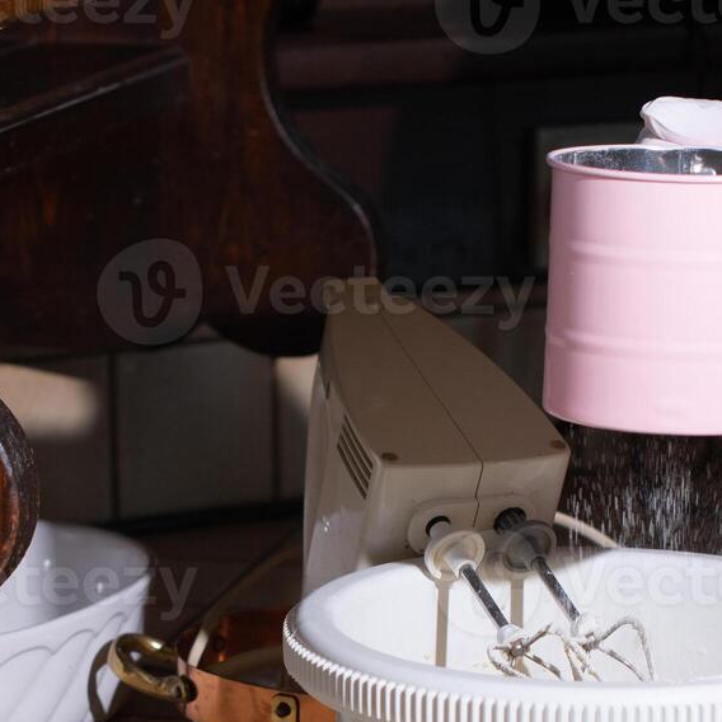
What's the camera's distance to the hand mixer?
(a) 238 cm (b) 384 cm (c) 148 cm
c

